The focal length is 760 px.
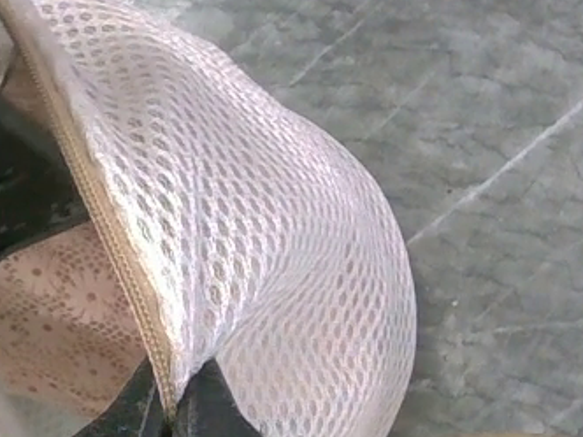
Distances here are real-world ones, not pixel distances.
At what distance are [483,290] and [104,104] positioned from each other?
0.541 ft

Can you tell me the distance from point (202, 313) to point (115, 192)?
0.026m

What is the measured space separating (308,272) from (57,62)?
77mm

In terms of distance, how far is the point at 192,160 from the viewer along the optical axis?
148 mm

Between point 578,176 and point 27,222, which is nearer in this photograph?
point 27,222

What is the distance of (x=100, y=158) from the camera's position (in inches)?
5.09

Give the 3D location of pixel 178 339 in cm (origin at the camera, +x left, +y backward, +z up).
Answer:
(1.9, -12.3, -2.0)

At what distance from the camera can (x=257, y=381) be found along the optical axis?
0.168 meters

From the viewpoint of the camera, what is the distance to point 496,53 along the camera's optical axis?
282 millimetres

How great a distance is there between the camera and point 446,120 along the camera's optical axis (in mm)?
279

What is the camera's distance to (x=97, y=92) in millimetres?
145

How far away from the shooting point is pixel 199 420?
0.102 m

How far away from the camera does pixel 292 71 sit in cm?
28.8

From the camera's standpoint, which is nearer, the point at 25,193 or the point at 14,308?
the point at 25,193

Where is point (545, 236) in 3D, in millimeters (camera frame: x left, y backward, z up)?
(-84, -267, -6)

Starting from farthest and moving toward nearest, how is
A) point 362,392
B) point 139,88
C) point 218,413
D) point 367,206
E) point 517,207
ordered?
point 517,207
point 367,206
point 362,392
point 139,88
point 218,413

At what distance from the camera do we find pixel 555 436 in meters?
0.253

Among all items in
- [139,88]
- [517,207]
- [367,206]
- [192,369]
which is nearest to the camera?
[192,369]

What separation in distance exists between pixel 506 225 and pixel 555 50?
6.5 centimetres

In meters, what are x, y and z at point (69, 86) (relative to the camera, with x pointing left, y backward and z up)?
(0.041, -0.137, 0.024)

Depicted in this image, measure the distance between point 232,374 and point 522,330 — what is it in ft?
0.449

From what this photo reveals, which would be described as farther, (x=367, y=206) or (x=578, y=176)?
(x=578, y=176)

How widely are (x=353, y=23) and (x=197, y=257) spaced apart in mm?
177
